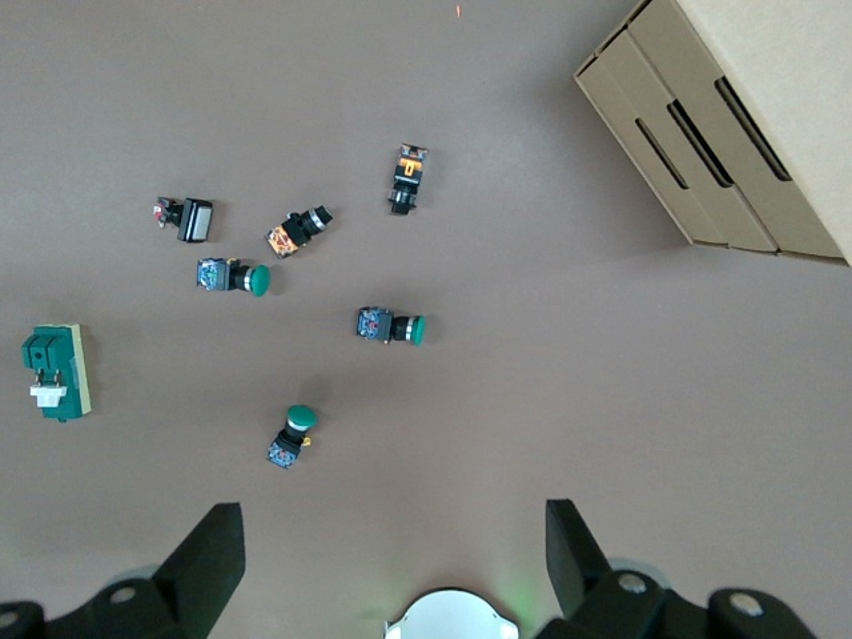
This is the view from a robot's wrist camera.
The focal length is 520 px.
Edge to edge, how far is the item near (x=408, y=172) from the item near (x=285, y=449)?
10.5 inches.
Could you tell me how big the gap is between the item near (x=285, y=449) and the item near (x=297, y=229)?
7.4 inches.
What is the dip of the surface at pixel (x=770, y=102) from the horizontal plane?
1°.
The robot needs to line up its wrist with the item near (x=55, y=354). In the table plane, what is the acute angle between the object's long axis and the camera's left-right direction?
90°.
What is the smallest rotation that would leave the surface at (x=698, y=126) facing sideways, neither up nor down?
1°.
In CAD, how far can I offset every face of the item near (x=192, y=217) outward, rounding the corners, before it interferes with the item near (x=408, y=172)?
8.2 inches.
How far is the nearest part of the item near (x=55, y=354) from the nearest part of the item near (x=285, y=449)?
9.5 inches.
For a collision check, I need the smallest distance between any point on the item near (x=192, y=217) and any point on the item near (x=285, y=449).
9.0 inches.
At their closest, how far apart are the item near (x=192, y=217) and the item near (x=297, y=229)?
2.7 inches.
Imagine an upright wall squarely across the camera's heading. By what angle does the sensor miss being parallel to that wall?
78°.
